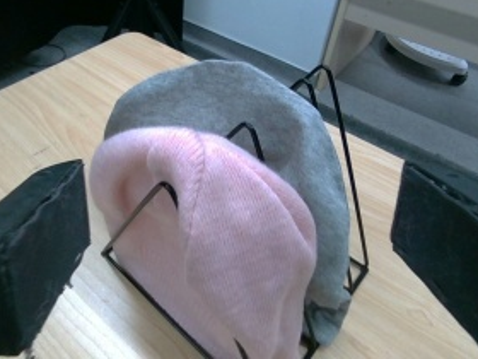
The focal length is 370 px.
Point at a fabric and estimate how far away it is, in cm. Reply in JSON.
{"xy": [217, 253], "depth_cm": 17.6}
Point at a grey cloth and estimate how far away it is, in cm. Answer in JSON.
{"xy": [207, 96], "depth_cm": 24.4}
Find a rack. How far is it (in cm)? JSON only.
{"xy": [241, 127], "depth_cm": 23.3}
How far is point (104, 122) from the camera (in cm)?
48.1
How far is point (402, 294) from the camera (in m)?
0.329
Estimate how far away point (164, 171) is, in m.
0.173
